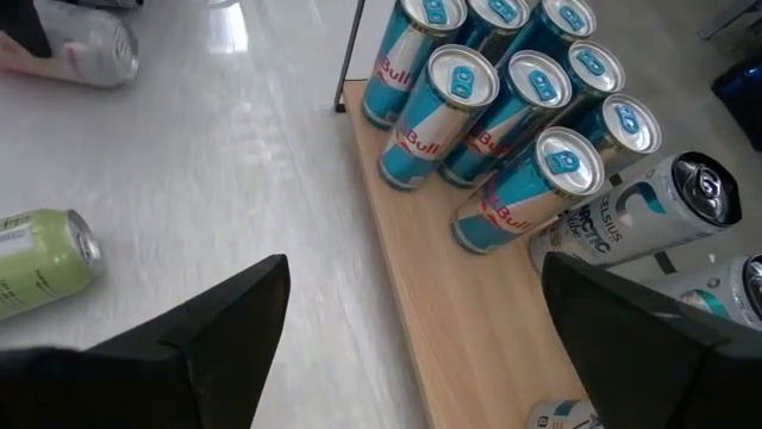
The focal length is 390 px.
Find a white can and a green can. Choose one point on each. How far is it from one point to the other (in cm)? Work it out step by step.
White can: at (675, 204), depth ≈ 24.2 cm
Green can: at (51, 260), depth ≈ 25.8 cm
Gap across the image ≈ 41.1 cm
Depth gap = 25.8 - 24.2 = 1.6 cm
Straight-line distance = √(gap across the image² + depth gap²) = √(41.1² + 1.6²) = 41.1 cm
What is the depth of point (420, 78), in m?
0.27
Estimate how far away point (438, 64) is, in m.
0.26
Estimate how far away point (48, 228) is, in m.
0.26
